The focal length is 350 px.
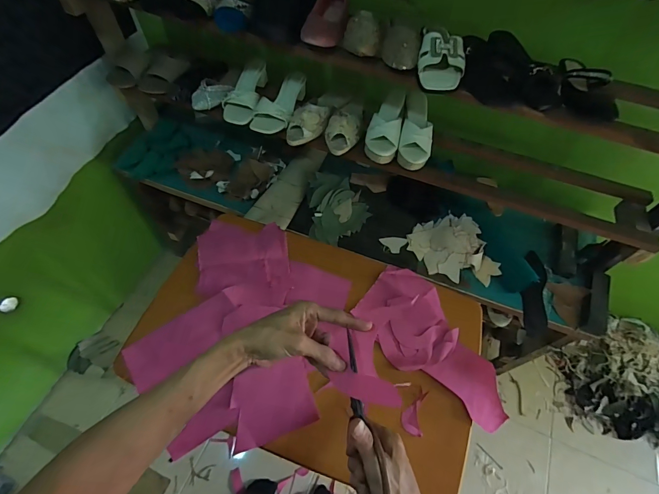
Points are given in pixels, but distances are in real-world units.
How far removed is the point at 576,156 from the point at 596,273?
351 millimetres

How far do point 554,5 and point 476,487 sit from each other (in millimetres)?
1490

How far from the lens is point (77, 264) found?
1.241 metres

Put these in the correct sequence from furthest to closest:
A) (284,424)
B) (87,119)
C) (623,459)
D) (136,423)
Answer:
1. (623,459)
2. (87,119)
3. (284,424)
4. (136,423)

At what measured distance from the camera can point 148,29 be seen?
1218mm

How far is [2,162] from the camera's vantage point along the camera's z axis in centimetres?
88.5

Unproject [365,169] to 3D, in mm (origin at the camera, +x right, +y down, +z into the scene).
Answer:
(127, -274, 1235)

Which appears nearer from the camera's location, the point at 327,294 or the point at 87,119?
the point at 327,294

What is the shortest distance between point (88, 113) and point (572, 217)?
4.964 ft

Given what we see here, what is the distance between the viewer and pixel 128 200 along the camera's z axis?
51.57 inches

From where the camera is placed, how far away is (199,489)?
120.0cm

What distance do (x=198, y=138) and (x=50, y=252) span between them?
0.616 metres

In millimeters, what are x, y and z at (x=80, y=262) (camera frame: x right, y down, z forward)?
(-900, 56, 1248)

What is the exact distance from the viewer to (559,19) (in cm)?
80.9

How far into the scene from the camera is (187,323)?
767 millimetres

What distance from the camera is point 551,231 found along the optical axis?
3.596ft

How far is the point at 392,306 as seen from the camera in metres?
0.822

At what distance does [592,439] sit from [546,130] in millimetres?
1193

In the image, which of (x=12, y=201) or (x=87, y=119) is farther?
(x=87, y=119)

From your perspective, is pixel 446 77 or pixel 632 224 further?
pixel 632 224

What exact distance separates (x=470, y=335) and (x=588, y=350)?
3.406 feet

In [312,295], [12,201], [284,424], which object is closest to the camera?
[284,424]

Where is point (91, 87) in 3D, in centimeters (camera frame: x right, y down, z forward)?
(-71.2, -47.8, 103.7)
